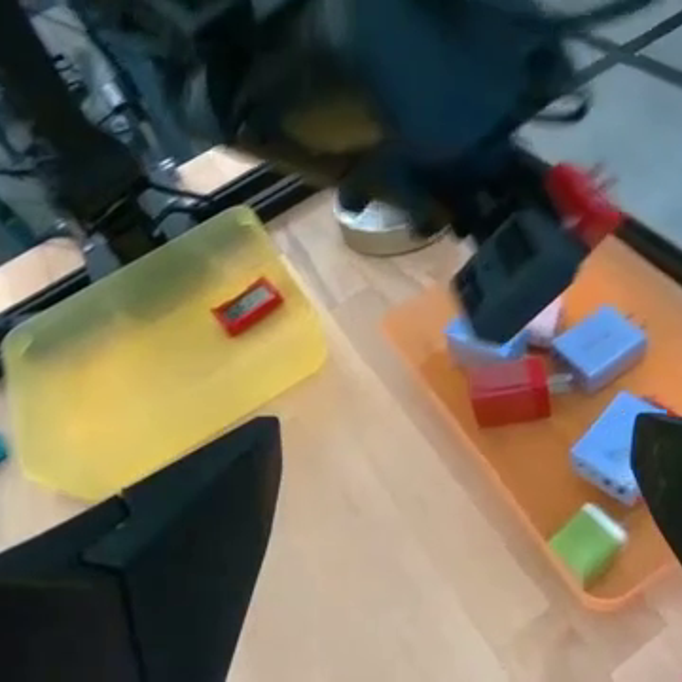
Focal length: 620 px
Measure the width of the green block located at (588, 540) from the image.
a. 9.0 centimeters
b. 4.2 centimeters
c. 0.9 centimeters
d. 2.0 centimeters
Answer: b.
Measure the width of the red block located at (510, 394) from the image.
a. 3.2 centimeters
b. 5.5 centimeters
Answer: b.
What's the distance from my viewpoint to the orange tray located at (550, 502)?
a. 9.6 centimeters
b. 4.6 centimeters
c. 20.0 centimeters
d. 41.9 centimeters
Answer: d.
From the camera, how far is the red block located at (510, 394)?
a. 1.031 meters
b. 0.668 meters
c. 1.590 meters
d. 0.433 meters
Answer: d.
